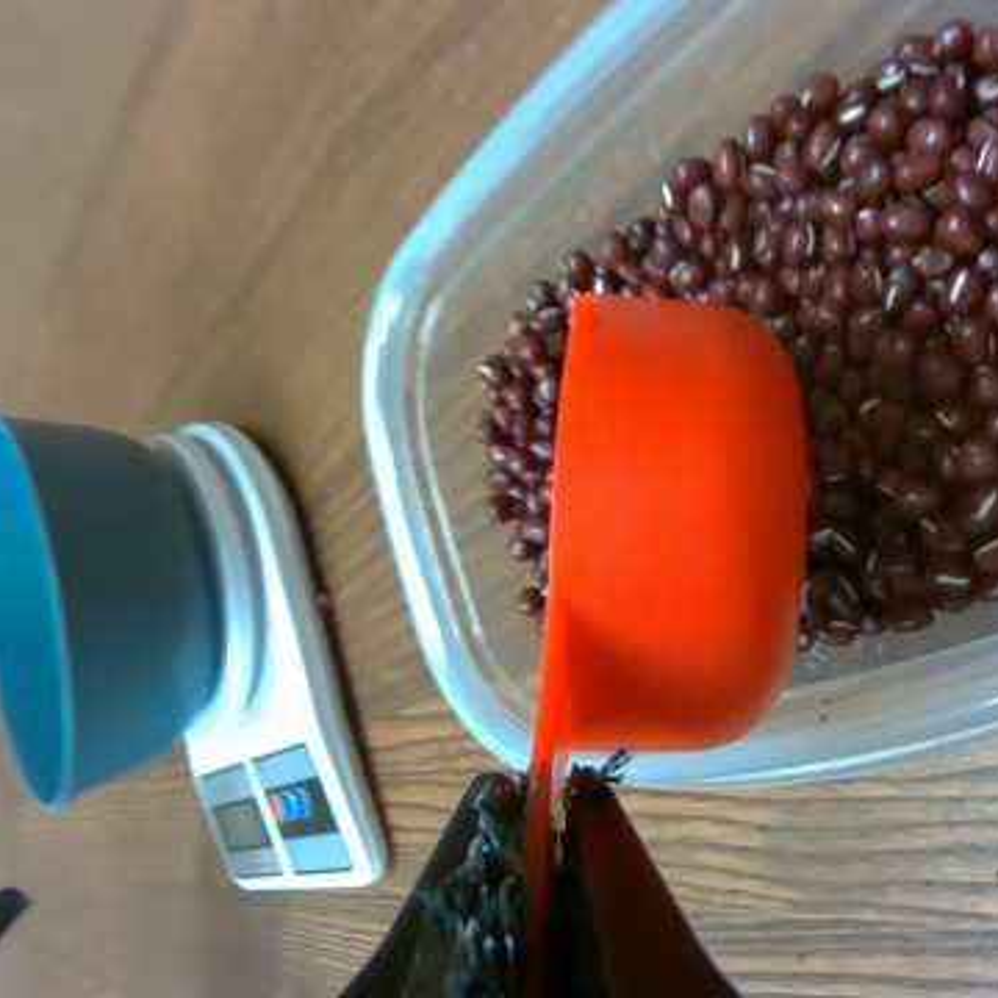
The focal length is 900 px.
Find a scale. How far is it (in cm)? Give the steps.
Pixel: (273, 747)
Edge pixels: (184, 426), (310, 889)
Size in the image = sqrt((310 - 184)^2 + (889 - 426)^2) = 480 px
Real size ≈ 21.2 cm
Depth = focal length * real size / size in the image = 900 * 21.2 / 480 = 39.8 cm
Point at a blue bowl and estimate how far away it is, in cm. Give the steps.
Pixel: (87, 541)
Edge pixels: (68, 426), (125, 770)
Size in the image = sqrt((125 - 68)^2 + (770 - 426)^2) = 349 px
Real size ≈ 13.8 cm
Depth = focal length * real size / size in the image = 900 * 13.8 / 349 = 35.6 cm
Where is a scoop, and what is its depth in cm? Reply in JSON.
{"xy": [641, 702], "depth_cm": 10.4}
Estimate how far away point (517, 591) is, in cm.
20.3
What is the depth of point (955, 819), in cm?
18.8
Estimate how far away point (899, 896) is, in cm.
19.9
